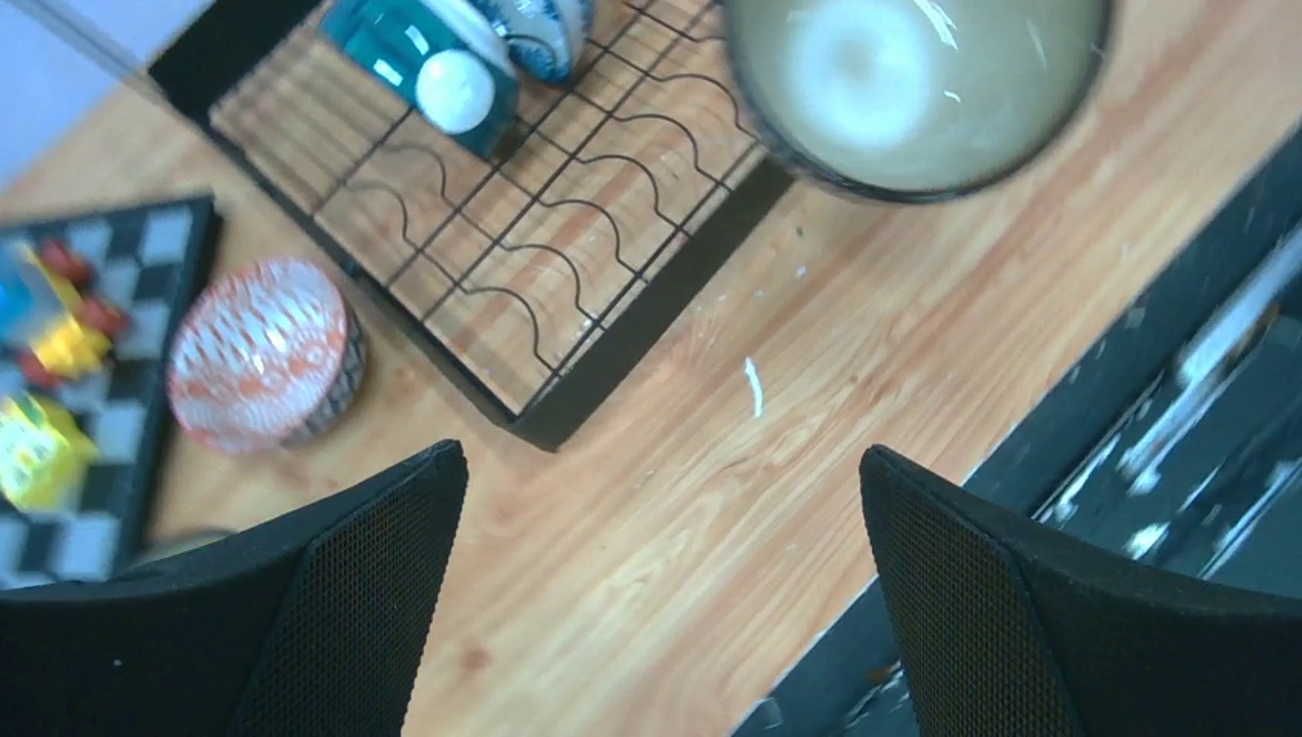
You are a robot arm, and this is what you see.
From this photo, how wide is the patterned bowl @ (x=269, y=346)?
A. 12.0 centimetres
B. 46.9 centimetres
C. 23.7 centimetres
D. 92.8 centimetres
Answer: A
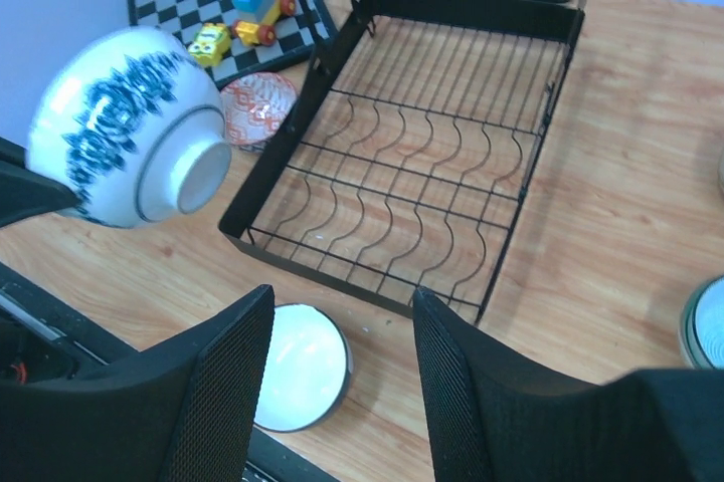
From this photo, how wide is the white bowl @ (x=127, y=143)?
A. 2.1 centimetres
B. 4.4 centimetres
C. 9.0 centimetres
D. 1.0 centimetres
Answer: C
